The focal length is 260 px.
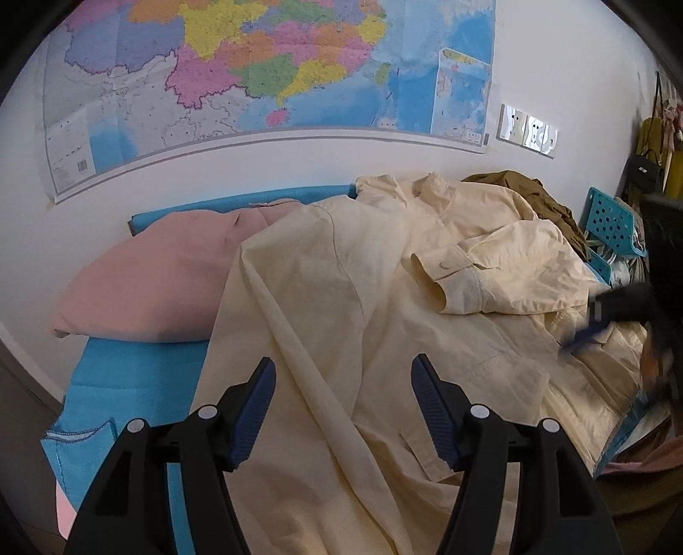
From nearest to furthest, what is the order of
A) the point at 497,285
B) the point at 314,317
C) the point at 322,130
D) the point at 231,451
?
the point at 231,451 → the point at 314,317 → the point at 497,285 → the point at 322,130

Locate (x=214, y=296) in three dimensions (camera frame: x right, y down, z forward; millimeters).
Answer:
(-128, 0, 240)

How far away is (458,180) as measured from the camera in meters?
0.48

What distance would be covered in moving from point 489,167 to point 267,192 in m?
0.48

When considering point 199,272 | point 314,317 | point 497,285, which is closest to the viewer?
point 314,317

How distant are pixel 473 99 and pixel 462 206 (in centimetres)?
24.5

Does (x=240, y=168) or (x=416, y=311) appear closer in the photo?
(x=416, y=311)

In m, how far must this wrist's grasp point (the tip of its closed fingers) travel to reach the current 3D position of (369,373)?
0.09

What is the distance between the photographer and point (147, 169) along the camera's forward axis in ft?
1.03

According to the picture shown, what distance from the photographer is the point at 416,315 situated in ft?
0.86

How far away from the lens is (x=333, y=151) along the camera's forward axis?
39.9cm

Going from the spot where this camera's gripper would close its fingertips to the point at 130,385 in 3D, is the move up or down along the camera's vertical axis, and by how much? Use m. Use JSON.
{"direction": "down", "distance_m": 0.056}

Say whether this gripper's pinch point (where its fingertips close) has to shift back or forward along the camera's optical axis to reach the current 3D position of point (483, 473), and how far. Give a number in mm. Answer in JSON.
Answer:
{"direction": "back", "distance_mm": 84}

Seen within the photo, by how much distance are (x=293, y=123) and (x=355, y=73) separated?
0.441ft

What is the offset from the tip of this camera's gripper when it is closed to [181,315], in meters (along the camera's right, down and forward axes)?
(-0.163, -0.015, 0.100)

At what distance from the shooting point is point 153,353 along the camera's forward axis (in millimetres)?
220

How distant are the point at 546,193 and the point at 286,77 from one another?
59.1cm

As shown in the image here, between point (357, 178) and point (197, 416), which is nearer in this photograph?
point (197, 416)

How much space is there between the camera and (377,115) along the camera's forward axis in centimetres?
36.7

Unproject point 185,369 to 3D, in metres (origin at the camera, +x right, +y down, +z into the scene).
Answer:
(-0.152, 0.070, 0.214)

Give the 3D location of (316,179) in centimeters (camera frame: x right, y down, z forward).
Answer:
(-4.6, -20.3, 42.5)

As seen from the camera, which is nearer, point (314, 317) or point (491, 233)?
point (314, 317)

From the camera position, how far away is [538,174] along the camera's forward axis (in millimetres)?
502

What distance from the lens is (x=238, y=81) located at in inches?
10.82

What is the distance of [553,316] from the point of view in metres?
0.26

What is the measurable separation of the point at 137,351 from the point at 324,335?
0.22 m

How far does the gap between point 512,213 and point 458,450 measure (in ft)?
1.47
